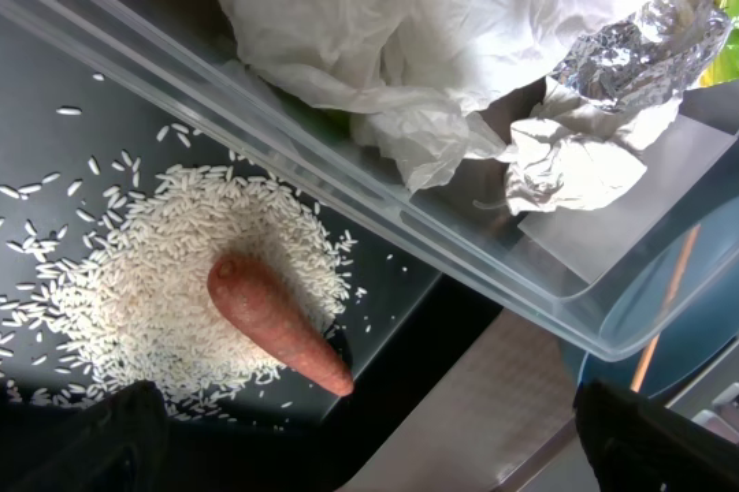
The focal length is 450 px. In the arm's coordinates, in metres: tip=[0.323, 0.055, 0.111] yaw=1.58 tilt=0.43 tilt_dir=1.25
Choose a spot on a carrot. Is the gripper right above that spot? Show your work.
Carrot: pixel (252, 301)
Spot straight below the gripper: (253, 180)
Error right in the image ≈ -0.011 m
Error up in the image ≈ -0.039 m
Image right, in the arm's axes = (cos(yaw), sin(yaw)) = (cos(1.58), sin(1.58)) = (-0.009, 1.000)
Image up, in the arm's axes = (-sin(yaw), cos(yaw)) = (-1.000, -0.009)
Move = error right × image right + error up × image up = -0.011 × (-0.009, 1.000) + (-0.039) × (-1.000, -0.009) = (0.039, -0.011) m
Goal = tip + move = (0.323, 0.055) + (0.039, -0.011) = (0.362, 0.044) m
Length of the move = √(0.039² + (-0.011)²) = 0.041 m
Lined up (within 0.02 m)? 0.041 ≥ 0.02, so no
